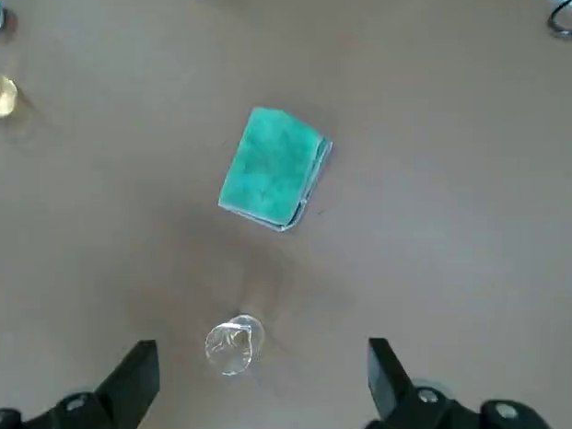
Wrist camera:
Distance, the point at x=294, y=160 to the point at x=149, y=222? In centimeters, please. 23.4 centimeters
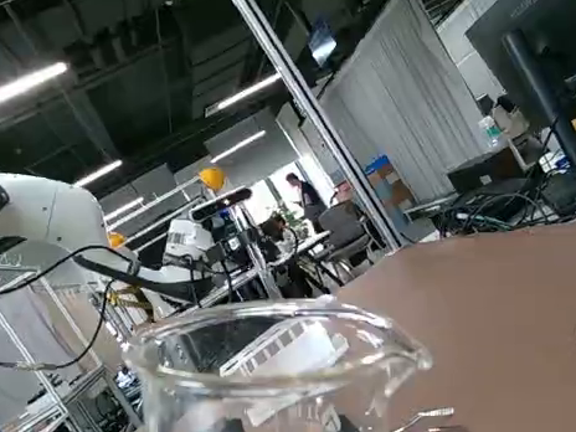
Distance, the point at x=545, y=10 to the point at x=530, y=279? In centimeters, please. 60.9 centimeters
